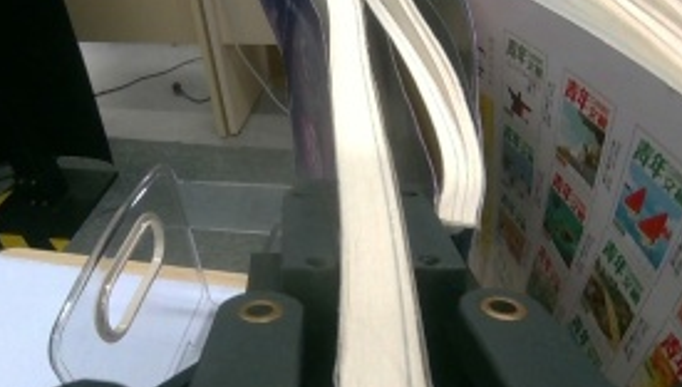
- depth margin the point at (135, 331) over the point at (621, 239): 0.141 m.
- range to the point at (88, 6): 1.546 m.
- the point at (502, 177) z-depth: 0.232 m.
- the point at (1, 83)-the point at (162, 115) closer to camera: The point at (1, 83).
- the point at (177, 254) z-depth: 0.358 m.
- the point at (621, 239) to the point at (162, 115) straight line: 1.889 m.
